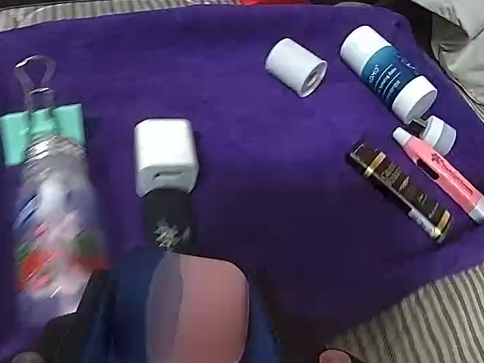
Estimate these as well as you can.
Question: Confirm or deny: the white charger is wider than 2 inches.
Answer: no

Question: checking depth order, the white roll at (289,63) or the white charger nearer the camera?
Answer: white charger

